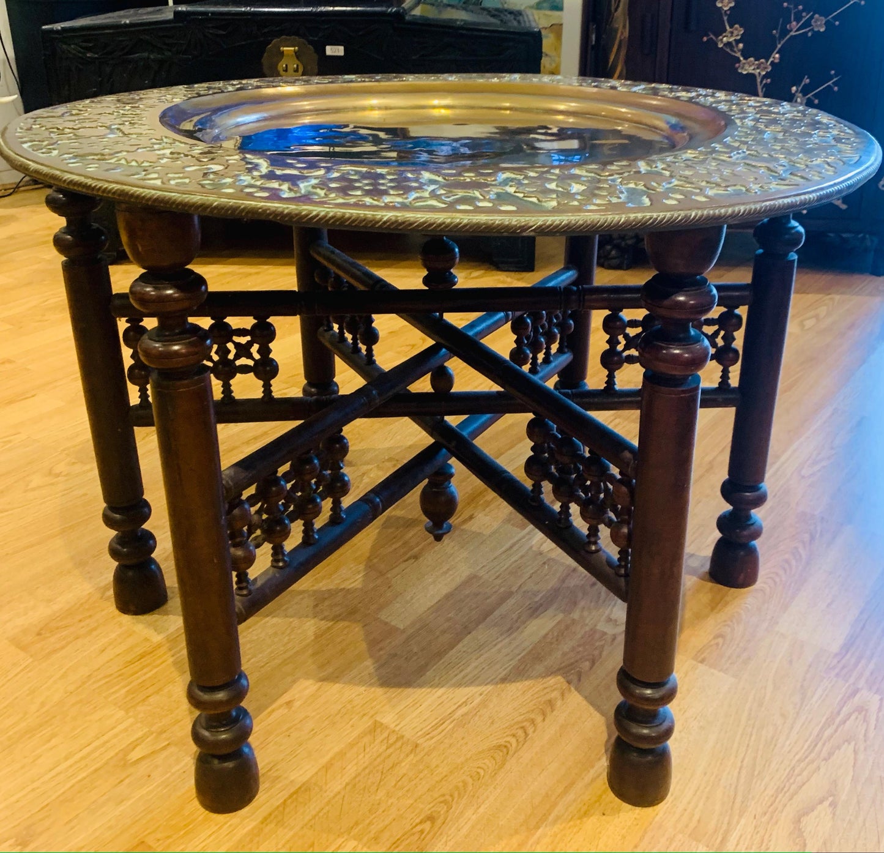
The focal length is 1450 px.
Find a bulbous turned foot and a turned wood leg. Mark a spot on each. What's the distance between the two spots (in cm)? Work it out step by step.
Bulbous turned foot: pixel (222, 746), depth ≈ 119.6 cm
Turned wood leg: pixel (193, 501), depth ≈ 113.2 cm
Gap across the image ≈ 20.5 cm
Depth gap = 119.6 - 113.2 = 6.4 cm
Distance = √(gap across the image² + depth gap²) = √(20.5² + 6.4²) = 21.5 cm
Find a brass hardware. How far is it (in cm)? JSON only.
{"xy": [290, 59], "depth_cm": 243.8}
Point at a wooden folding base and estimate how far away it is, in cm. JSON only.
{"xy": [325, 413], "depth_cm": 126.7}
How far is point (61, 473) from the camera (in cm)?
174.4
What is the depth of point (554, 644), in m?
1.412
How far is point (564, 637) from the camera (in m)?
1.421
